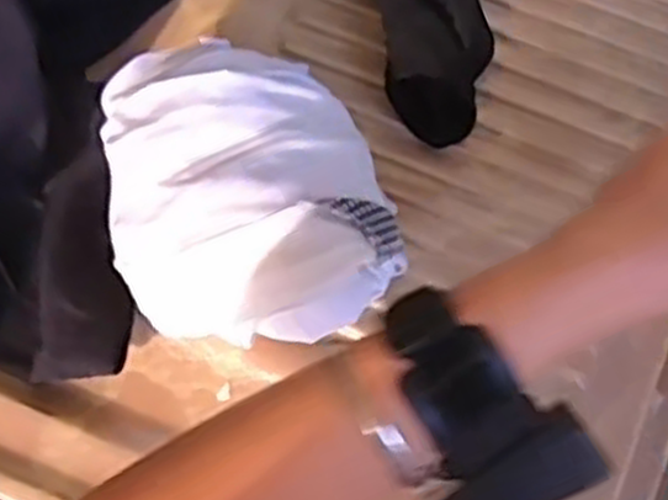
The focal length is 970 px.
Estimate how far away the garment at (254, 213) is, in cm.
49.1
